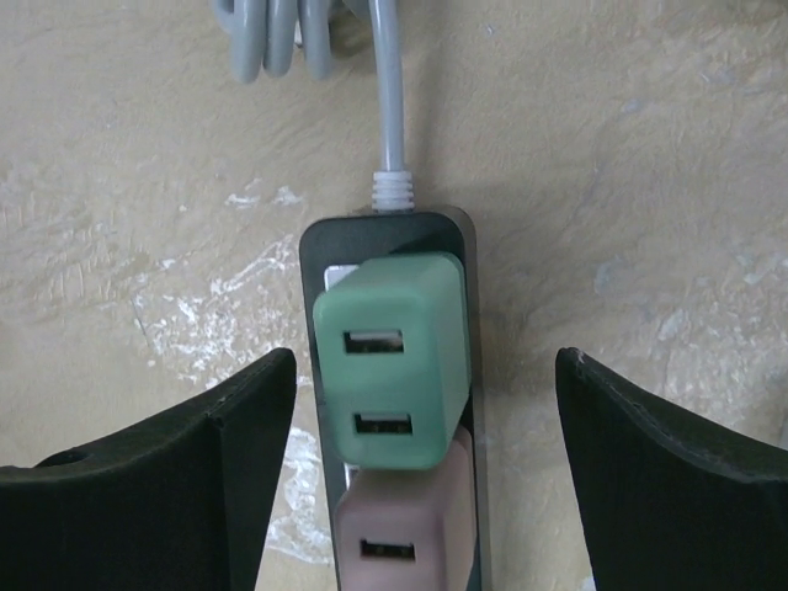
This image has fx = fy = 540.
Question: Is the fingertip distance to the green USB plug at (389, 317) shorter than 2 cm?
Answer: No.

